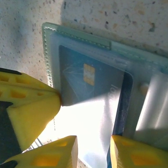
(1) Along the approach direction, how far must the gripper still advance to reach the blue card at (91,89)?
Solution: 1.6 cm.
